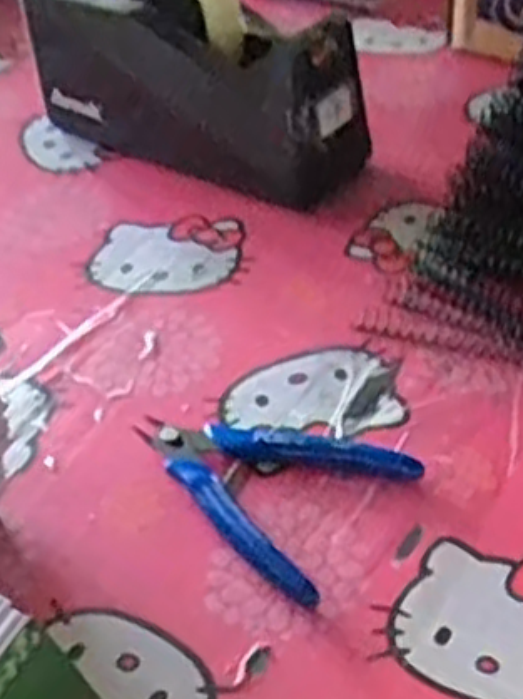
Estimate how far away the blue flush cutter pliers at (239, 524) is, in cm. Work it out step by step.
Edges: (139, 431), (423, 476)
True size across the line of sight ≈ 12.0 cm
Apparent size = √((423 − 139)² + (476 − 431)²) = 288 px
Focal length ≈ 1080 px
Distance from the camera = focal length × true size ÷ apparent size = 1080 × 12.0 ÷ 288 = 45.0 cm
